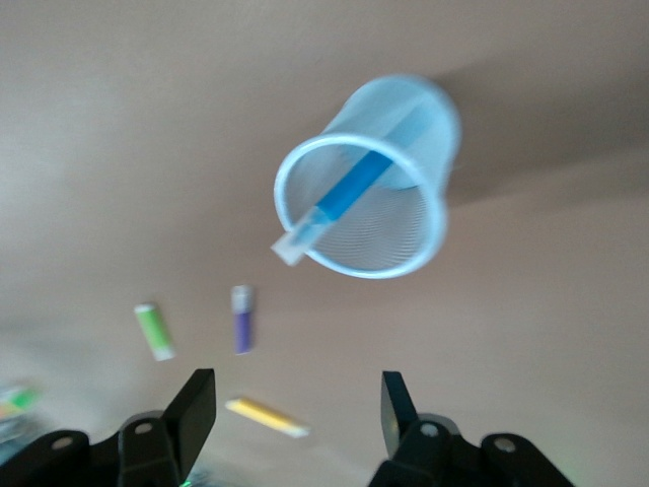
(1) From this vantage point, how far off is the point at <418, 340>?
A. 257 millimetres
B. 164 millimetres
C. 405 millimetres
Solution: C
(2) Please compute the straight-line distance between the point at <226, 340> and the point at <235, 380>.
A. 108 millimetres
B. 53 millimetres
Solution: A
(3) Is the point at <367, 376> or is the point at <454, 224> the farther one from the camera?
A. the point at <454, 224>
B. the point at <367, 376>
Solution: B
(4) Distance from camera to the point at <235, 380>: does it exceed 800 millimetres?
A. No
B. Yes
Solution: A
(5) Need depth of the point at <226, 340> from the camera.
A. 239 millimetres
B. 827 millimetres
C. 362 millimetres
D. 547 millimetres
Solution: D
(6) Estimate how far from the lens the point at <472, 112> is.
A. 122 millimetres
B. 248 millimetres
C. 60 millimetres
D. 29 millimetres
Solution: B
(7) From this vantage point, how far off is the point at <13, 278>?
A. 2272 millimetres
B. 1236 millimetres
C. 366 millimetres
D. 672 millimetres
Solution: D
